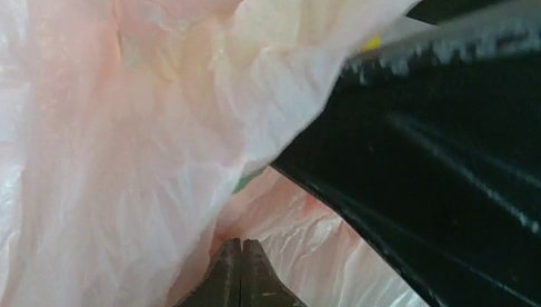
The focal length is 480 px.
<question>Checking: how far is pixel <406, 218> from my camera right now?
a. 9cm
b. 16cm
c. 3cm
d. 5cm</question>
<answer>a</answer>
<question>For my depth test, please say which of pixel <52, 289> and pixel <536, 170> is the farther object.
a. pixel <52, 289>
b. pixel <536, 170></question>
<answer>a</answer>
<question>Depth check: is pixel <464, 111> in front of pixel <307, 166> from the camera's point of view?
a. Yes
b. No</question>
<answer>a</answer>
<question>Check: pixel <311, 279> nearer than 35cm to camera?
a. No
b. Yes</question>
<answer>b</answer>
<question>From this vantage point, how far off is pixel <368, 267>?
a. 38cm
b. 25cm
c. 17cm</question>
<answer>c</answer>
